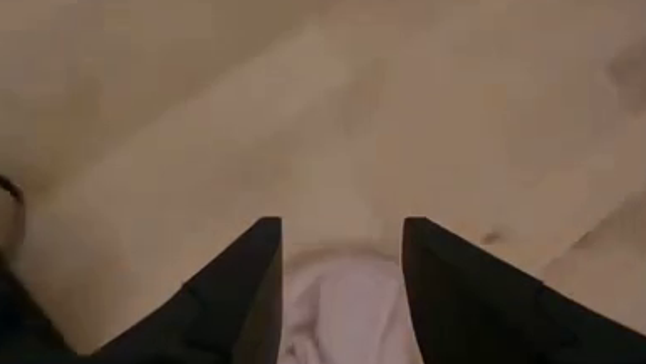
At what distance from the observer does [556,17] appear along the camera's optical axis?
35.6 centimetres

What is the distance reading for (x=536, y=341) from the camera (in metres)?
0.064

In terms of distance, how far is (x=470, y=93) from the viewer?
349 millimetres

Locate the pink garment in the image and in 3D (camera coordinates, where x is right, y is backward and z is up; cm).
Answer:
(343, 336), at (1.2, -34.8, -9.6)

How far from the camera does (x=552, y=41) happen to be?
35.7 cm

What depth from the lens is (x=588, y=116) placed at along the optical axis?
1.203 feet

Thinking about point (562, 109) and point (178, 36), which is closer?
point (178, 36)

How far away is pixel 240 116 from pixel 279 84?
0.030 meters

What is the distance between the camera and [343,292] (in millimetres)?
345

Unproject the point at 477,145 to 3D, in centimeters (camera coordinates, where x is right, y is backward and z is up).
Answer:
(9.9, -35.3, 2.4)

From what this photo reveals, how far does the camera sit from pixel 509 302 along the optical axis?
0.073 meters

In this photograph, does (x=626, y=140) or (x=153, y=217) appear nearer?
(x=153, y=217)

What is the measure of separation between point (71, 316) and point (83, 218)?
0.057m

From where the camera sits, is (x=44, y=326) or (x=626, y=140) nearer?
(x=44, y=326)

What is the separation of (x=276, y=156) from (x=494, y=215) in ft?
0.484

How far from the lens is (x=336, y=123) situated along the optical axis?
0.333 meters

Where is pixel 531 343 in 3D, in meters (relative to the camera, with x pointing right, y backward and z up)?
(0.023, -0.064, -0.018)
